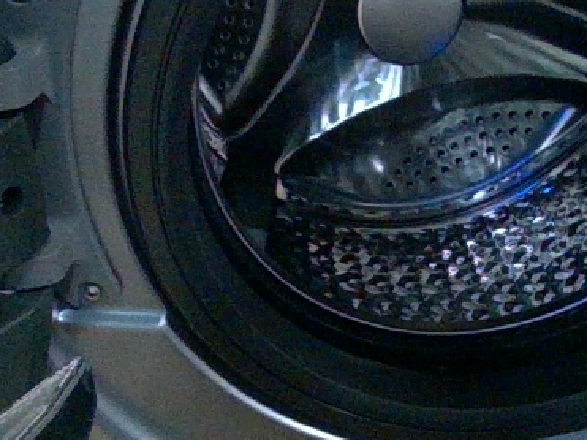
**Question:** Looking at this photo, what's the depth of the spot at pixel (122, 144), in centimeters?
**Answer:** 29.2 centimeters

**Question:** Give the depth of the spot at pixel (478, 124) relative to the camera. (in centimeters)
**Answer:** 73.8 centimeters

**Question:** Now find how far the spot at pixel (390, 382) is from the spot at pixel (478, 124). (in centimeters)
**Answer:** 43.2 centimeters

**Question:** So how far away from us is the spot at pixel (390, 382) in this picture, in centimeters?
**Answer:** 39.3 centimeters

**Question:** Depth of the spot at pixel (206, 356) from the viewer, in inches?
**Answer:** 14.3 inches

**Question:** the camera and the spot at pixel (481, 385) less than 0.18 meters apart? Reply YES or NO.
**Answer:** NO

